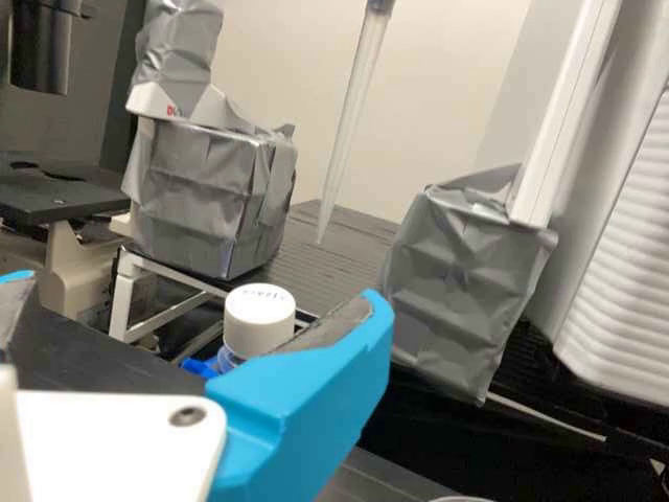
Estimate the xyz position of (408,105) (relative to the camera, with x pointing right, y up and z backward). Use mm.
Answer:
(149, 296, -922)

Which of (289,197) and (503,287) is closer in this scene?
(503,287)

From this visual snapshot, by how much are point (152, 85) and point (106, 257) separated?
183 millimetres

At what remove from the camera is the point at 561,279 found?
29.8 cm

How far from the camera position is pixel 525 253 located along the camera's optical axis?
266 millimetres

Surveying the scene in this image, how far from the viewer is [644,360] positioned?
24.4cm

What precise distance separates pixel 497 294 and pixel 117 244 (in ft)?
1.150

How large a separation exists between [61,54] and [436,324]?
1.325 feet

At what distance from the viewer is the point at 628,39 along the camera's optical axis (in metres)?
0.292

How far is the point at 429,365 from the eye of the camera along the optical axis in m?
0.300

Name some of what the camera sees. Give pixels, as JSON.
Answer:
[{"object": "white cap", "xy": [260, 307]}]

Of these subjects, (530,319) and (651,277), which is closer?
(651,277)

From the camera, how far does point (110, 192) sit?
438mm

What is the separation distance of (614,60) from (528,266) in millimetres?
157

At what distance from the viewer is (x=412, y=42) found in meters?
0.900

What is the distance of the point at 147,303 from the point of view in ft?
1.468

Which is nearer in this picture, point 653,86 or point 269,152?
point 653,86

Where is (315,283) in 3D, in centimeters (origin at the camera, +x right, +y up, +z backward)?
(-1.8, -3.0, -41.9)
